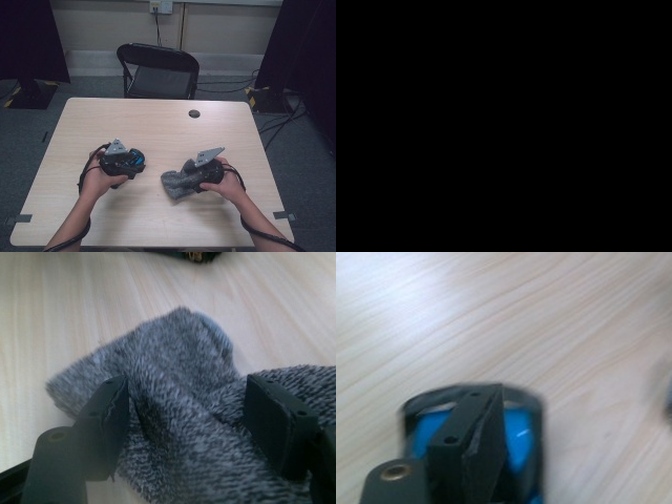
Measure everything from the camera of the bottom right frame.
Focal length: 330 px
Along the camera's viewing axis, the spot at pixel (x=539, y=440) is 15.4 cm out.
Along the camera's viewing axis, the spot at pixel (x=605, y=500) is 15.9 cm out.
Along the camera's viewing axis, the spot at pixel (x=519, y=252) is 30.2 cm out.
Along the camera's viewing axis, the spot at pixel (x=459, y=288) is 27.2 cm out.
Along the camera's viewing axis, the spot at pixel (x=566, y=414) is 19.2 cm out.
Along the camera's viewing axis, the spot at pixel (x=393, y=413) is 20.2 cm out.
